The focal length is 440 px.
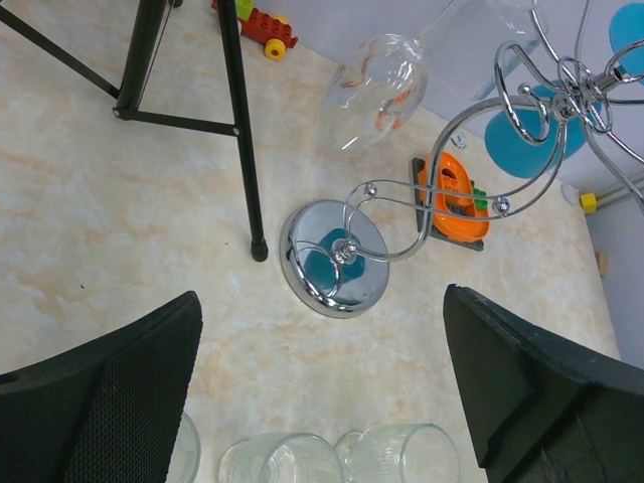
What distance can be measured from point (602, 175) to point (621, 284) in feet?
0.75

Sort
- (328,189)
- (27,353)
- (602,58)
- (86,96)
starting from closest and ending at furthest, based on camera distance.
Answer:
1. (27,353)
2. (86,96)
3. (328,189)
4. (602,58)

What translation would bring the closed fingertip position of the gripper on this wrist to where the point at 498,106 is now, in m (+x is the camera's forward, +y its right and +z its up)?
(0.169, 0.128, 0.119)

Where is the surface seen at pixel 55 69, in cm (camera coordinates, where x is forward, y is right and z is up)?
(44.1, -27.1, 17.4)

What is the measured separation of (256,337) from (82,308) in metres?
0.16

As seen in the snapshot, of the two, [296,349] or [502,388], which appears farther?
[296,349]

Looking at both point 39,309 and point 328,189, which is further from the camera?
point 328,189

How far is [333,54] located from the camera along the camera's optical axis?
669 mm

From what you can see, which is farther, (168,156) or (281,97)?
(281,97)

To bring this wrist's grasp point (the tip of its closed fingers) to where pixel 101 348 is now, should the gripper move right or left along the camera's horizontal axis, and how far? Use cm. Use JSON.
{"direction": "left", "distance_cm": 5.0}

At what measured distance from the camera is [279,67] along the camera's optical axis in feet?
1.99

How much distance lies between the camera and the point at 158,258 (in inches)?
16.74

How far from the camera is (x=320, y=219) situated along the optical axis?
0.52 metres

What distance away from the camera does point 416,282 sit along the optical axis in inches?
23.20

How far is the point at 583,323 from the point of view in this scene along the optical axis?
2.491 ft

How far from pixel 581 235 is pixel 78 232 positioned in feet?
2.90

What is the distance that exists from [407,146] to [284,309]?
0.36 m

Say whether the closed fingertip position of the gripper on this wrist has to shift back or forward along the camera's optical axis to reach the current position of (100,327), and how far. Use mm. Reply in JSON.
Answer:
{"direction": "forward", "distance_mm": 228}

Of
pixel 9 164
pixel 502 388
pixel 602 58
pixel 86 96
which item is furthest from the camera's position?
pixel 602 58

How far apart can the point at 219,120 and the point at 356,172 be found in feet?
0.65

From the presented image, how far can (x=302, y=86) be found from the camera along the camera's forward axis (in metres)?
0.62

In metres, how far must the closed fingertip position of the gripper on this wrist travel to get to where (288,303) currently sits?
0.34

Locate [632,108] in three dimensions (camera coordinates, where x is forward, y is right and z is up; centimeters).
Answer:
(72.9, 53.2, 22.8)

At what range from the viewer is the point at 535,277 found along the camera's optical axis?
0.74 meters

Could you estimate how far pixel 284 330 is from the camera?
464 millimetres

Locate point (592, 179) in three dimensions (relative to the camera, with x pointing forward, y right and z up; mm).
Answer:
(912, 576, 132)

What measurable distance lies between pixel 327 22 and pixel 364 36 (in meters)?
0.06
